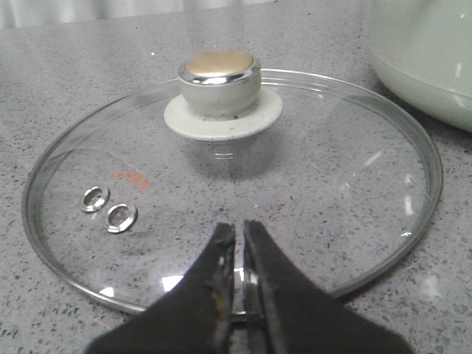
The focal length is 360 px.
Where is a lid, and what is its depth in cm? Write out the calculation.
Pixel: (341, 178)
Edges: (24, 204), (441, 171)
Apparent size = √((441 - 24)² + (204 - 171)²) = 418 px
True size ≈ 23.8 cm
Depth = focal length · true size / apparent size = 360 · 23.8 / 418 = 20.5 cm
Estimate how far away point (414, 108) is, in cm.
26.8
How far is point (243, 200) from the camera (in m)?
0.202
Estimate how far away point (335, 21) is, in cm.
47.7
